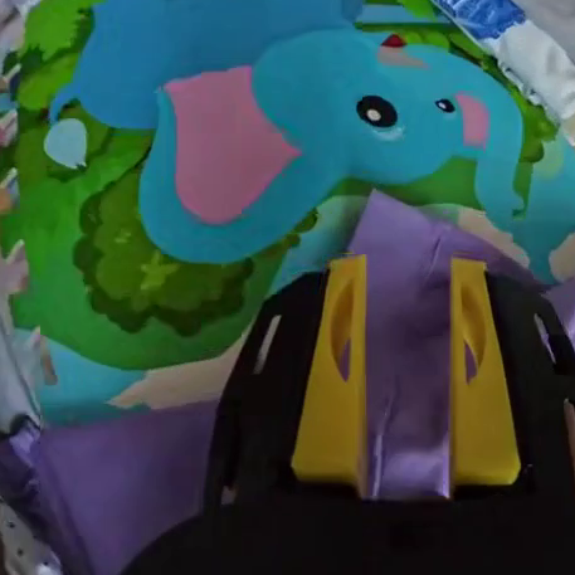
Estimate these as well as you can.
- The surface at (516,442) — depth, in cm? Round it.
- 6 cm
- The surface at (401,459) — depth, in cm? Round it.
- 26 cm
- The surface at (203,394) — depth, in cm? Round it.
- 28 cm
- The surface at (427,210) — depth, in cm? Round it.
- 34 cm
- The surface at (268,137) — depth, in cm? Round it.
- 35 cm
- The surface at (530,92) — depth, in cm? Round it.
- 41 cm
